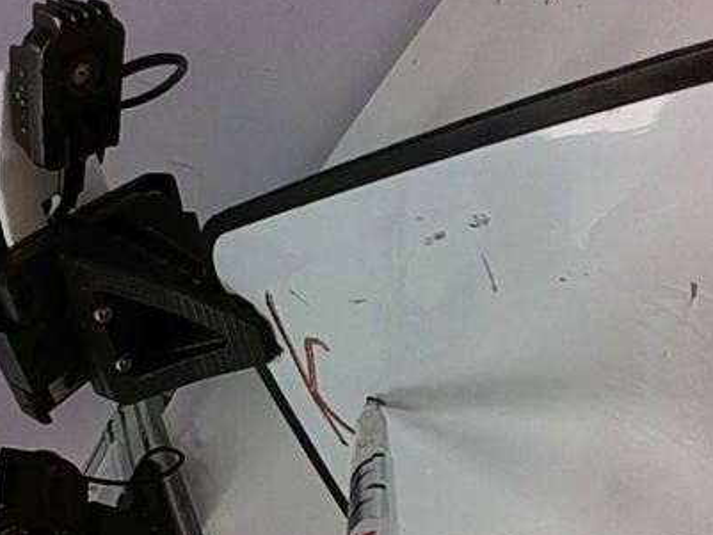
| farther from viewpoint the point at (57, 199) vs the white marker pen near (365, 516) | the point at (57, 199) |
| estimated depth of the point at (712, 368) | 99 mm |
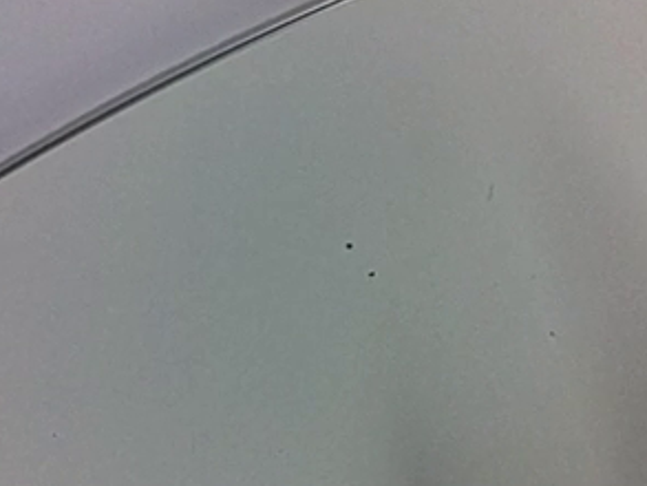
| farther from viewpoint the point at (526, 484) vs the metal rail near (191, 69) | the metal rail near (191, 69) |
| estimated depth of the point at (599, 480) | 250 mm |
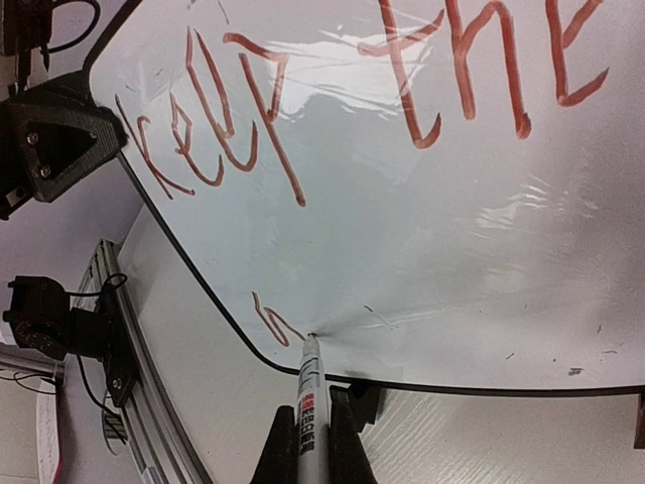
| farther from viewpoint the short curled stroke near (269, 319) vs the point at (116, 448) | the point at (116, 448) |
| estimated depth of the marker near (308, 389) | 109 mm |
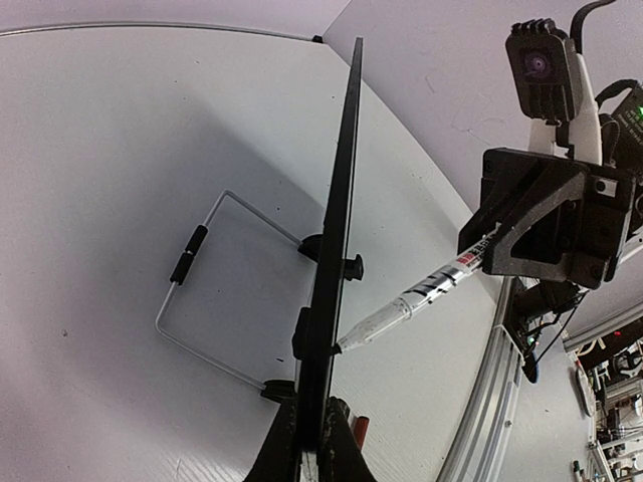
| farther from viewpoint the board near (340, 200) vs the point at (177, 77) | the point at (177, 77) |
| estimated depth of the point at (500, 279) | 651 mm |
